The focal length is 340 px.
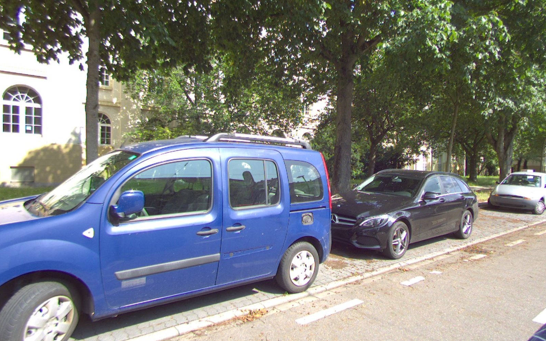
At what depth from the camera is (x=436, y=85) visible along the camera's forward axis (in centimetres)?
1681

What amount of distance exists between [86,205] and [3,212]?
0.71 m

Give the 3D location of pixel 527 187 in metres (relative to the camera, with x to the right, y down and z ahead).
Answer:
(9.02, 0.57, 12.06)

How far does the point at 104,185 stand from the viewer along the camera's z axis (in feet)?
9.15

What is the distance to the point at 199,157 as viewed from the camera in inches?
134

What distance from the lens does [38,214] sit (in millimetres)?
2833

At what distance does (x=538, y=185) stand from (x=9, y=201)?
16.1m

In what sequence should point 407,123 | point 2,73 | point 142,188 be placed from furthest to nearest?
point 407,123 → point 2,73 → point 142,188

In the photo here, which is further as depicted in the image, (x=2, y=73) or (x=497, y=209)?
(x=2, y=73)

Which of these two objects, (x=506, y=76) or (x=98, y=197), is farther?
(x=506, y=76)

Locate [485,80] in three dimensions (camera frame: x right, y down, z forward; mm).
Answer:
(7233, -2959, 11547)

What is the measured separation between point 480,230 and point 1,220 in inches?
372

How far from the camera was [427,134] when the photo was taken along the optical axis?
2730 cm

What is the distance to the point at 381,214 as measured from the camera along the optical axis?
18.6ft

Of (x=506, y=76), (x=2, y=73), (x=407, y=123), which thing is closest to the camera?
(x=506, y=76)

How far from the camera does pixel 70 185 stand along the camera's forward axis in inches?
152

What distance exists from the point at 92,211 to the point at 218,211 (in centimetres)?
251

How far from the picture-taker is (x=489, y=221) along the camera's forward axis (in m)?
9.68

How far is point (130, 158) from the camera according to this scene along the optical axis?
123 inches

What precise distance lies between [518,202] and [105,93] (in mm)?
24559

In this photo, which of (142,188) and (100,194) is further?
(142,188)

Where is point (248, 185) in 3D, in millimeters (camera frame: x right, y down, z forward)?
(-339, 203, 4721)

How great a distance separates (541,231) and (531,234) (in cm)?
81
